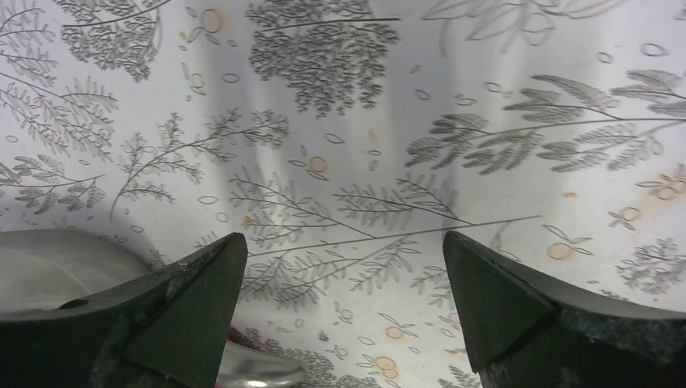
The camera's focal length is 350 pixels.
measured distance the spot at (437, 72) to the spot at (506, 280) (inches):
3.0
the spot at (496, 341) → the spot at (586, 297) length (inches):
1.2
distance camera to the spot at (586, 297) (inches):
3.1
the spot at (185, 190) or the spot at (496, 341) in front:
spot at (496, 341)
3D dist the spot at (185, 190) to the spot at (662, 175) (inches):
8.0
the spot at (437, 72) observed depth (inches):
5.0
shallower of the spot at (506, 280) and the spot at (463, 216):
spot at (506, 280)
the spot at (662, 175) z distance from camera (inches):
4.8
